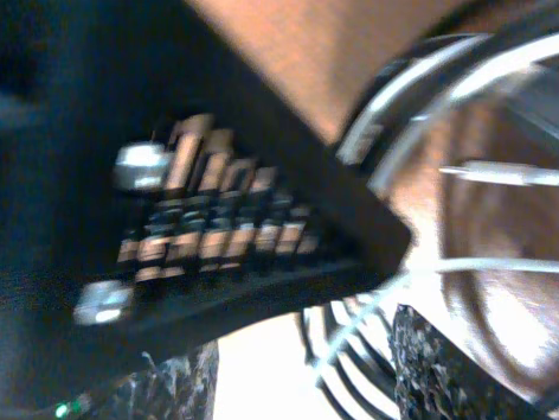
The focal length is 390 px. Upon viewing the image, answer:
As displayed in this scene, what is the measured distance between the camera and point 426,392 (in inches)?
2.74

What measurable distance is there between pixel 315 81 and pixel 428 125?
0.064 metres

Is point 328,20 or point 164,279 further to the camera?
point 328,20

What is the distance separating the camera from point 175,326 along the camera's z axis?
0.068 meters

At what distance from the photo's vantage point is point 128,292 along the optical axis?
0.063 metres

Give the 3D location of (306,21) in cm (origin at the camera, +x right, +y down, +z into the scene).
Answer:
(1.2, -8.6, 17.4)

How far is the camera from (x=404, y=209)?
0.139m

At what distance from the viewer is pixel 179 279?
0.233ft

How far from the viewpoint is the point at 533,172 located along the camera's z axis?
0.359 ft

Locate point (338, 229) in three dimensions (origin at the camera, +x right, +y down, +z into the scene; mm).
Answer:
(13, 4, 82)

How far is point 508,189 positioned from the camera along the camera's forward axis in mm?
114

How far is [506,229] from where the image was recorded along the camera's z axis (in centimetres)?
11.5

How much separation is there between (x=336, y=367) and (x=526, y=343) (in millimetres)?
74

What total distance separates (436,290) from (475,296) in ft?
0.042

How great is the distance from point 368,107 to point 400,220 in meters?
0.059

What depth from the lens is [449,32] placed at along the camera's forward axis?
0.127 m

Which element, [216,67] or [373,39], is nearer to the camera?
[216,67]

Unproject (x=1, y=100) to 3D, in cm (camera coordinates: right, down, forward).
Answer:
(-3.0, -1.2, 4.2)

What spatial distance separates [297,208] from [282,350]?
124 millimetres

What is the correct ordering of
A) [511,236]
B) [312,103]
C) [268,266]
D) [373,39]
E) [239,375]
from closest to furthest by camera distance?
[268,266]
[511,236]
[373,39]
[312,103]
[239,375]

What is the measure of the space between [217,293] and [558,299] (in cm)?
9.7

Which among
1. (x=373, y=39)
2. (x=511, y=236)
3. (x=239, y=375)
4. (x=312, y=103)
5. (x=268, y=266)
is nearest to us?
(x=268, y=266)
